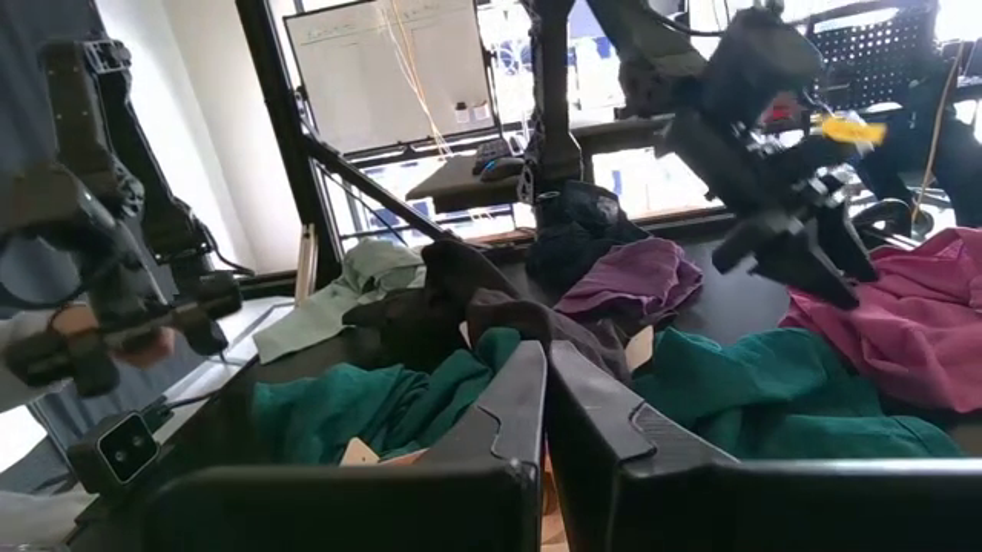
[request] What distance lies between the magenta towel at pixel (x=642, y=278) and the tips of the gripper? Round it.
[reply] 44 centimeters
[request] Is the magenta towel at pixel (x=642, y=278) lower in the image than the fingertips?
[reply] no
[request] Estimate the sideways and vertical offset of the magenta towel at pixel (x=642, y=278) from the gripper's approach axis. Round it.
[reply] 14 centimeters right, then 13 centimeters down
